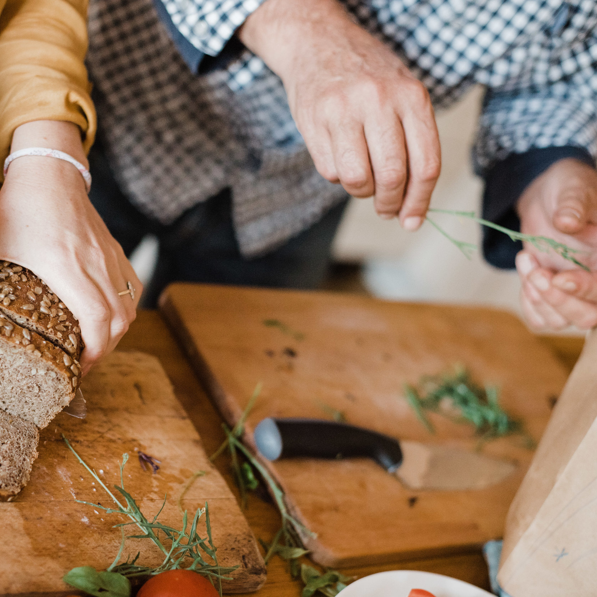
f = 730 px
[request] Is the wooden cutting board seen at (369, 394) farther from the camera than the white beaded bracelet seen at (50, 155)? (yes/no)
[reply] yes
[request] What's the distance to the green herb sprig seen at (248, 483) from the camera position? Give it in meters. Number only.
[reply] 0.588
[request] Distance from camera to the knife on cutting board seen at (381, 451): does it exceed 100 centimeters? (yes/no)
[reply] no
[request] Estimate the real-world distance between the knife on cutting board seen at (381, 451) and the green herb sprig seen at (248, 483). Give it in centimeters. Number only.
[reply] 12.2
